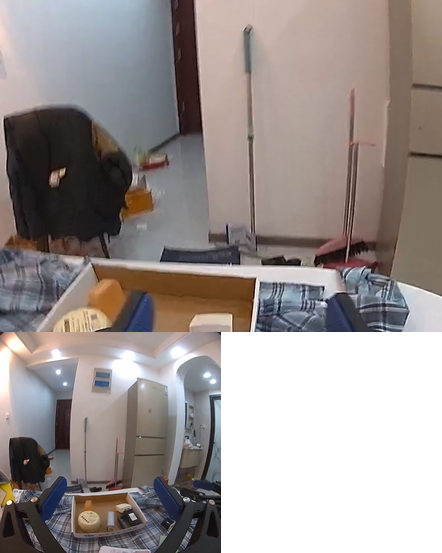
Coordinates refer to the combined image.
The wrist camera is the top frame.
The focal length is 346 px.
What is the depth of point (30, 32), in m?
1.847
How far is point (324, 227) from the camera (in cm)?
184.2
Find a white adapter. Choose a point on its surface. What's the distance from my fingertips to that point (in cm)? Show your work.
Where the fingertips would meet: pixel (238, 303), depth ≈ 12.9 cm
White adapter: pixel (209, 326), depth ≈ 34.9 cm
Ahead = object depth - fingertip depth = 34.9 - 12.9 = 22.0 cm
Right of the fingertips ≈ -2.9 cm
Down from the fingertips ≈ 8.8 cm
Distance = √(ahead² + right² + down²) = √(22.0² + (-2.9)² + 8.8²) = 23.9 cm
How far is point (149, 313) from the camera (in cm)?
10.7
